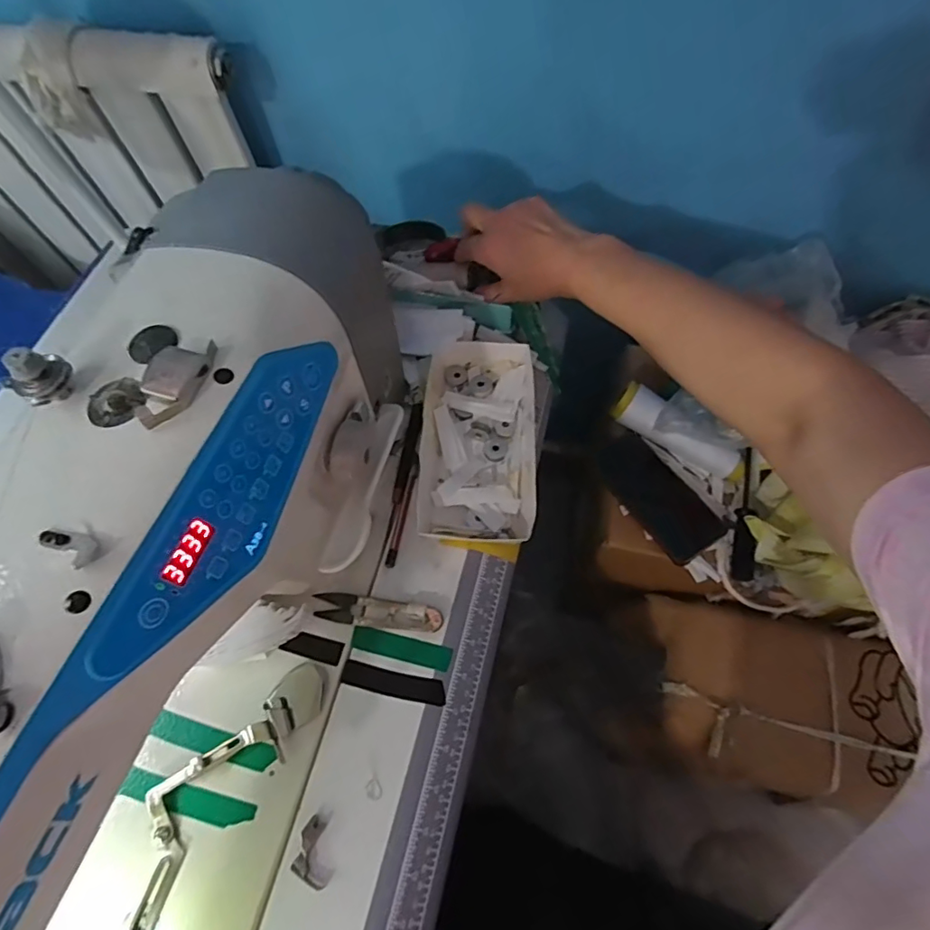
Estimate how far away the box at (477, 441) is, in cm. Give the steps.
Edges: (484, 342), (475, 540)
Physical size: about 17.7 cm
Apparent size = sqrt((484 - 475)^2 + (540 - 342)^2) = 198 px
Focal length: about 530 px
Distance from the camera = focal length * physical size / apparent size = 530 * 17.7 / 198 = 47.4 cm
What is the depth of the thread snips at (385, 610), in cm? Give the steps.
Edges: (312, 598), (443, 618)
Physical size: about 10.5 cm
Apparent size = sqrt((443 - 312)^2 + (618 - 598)^2) = 133 px
Distance from the camera = focal length * physical size / apparent size = 530 * 10.5 / 133 = 41.8 cm
